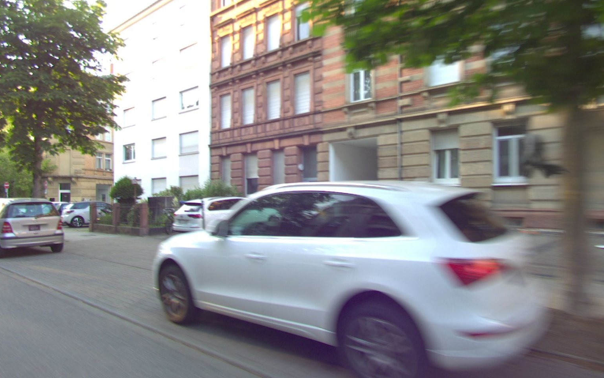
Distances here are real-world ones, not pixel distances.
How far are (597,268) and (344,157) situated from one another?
15.5m

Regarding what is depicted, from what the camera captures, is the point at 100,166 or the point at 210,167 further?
the point at 100,166

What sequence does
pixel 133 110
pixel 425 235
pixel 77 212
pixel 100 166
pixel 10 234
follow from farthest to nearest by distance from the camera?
pixel 100 166
pixel 133 110
pixel 77 212
pixel 10 234
pixel 425 235

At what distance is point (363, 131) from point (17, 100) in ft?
44.1

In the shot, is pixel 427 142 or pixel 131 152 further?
pixel 131 152

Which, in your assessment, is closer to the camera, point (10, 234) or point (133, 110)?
point (10, 234)

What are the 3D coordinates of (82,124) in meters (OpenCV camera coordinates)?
(-9.25, -2.64, 16.25)

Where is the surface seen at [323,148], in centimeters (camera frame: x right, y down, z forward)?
(99, -182, 1822)

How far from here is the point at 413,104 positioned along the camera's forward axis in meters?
15.4

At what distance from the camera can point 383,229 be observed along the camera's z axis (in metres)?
3.19

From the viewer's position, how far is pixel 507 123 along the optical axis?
1366 centimetres

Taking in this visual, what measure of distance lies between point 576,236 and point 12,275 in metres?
9.78

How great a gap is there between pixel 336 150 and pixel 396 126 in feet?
12.0

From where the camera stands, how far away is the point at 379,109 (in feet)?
54.1

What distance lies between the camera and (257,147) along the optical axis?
825 inches

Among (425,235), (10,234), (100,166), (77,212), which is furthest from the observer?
(100,166)

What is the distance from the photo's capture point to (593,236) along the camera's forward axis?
405 cm

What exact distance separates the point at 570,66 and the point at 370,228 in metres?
2.39

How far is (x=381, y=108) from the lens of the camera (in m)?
16.5

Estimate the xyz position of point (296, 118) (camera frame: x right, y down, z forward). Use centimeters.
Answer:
(-25, -336, 1928)

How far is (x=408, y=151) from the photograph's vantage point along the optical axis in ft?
50.9

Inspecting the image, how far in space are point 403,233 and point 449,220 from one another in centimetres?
34

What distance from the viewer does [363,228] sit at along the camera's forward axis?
3187 millimetres
